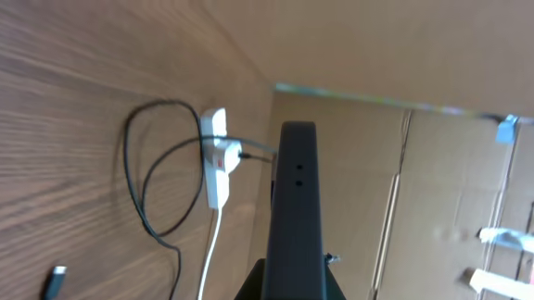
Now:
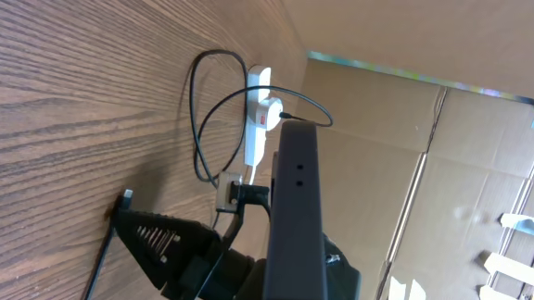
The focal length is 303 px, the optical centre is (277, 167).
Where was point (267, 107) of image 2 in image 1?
[223, 150]
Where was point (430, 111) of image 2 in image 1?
[398, 133]
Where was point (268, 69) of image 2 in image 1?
[222, 111]
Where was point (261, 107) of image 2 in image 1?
[218, 151]
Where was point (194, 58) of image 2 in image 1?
[126, 116]
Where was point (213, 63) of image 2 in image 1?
[154, 116]
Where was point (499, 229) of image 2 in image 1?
[479, 244]
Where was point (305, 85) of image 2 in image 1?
[273, 117]
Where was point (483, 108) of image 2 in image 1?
[448, 126]
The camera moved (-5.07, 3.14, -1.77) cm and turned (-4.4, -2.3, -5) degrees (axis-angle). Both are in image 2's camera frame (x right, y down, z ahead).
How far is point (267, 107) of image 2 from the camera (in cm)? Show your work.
Same point in image 1: (223, 150)
Lens distortion: small
With the camera's turn undone = (223, 150) rotated by (4.4, 2.3, 5) degrees = (238, 123)
Parallax in x = 238 - 267 = -29 px
Pixels from centre = 238 - 277 = -39 px
Depth = (focal length · move right - pixels from centre · move ahead) / parallax = (303 · (-5.07) - (-39) · (-1.77)) / (-29) = (-1536.21 - 69.03) / (-29) = -1605.24 / (-29) = 55.4 cm
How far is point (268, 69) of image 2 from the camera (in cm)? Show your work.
Same point in image 1: (222, 111)
Lens distortion: small
With the camera's turn undone = (222, 111) rotated by (4.4, 2.3, 5) degrees = (240, 83)
Parallax in x = 240 - 268 = -28 px
Pixels from centre = 240 - 277 = -37 px
Depth = (focal length · move right - pixels from centre · move ahead) / parallax = (303 · (-5.07) - (-37) · (-1.77)) / (-28) = (-1536.21 - 65.49) / (-28) = -1601.7 / (-28) = 57.2 cm
